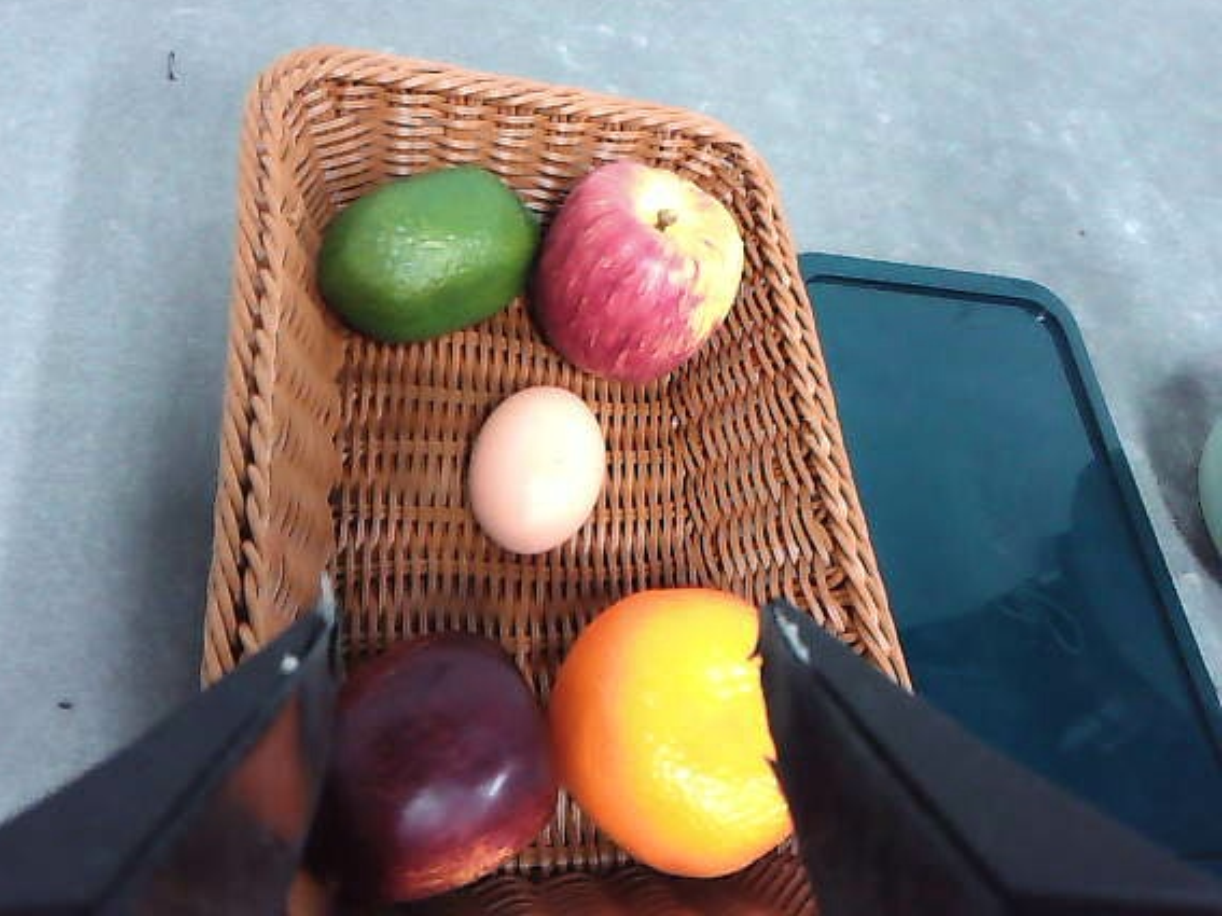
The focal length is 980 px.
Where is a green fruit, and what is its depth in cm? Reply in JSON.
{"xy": [434, 248], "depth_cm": 31.7}
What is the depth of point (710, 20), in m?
0.53
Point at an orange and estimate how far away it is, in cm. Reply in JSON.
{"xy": [658, 712], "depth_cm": 26.0}
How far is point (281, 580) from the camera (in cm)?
26.2
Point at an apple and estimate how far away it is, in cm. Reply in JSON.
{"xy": [641, 268], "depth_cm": 32.2}
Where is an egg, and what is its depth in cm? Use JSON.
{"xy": [539, 447], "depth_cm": 31.2}
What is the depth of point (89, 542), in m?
0.30
